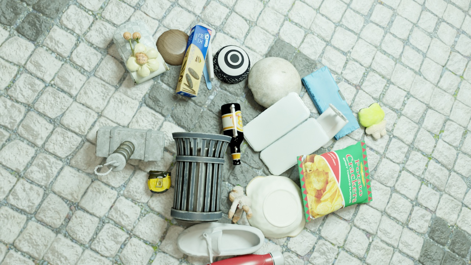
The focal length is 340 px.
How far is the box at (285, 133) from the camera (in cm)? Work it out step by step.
Opposite edges: (252, 148), (308, 108)
Physical span ~ 20.6 cm
Apparent span = sqrt((308 - 252)**2 + (148 - 108)**2) = 69 px
Distance from the camera = focal length * physical span / apparent span = 340 * 20.6 / 69 = 101.5 cm
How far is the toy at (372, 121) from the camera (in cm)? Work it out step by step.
Opposite edges: (362, 108), (380, 138)
Physical span ~ 11.3 cm
Apparent span = sqrt((380 - 362)**2 + (138 - 108)**2) = 35 px
Distance from the camera = focal length * physical span / apparent span = 340 * 11.3 / 35 = 109.8 cm
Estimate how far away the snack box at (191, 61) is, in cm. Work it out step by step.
Opposite edges: (202, 26), (185, 96)
Physical span ~ 21.4 cm
Apparent span = sqrt((202 - 185)**2 + (96 - 26)**2) = 72 px
Distance from the camera = focal length * physical span / apparent span = 340 * 21.4 / 72 = 101.1 cm
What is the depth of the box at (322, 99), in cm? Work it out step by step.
Opposite edges: (313, 71), (348, 134)
Physical span ~ 22.9 cm
Apparent span = sqrt((348 - 313)**2 + (134 - 71)**2) = 72 px
Distance from the camera = focal length * physical span / apparent span = 340 * 22.9 / 72 = 108.1 cm
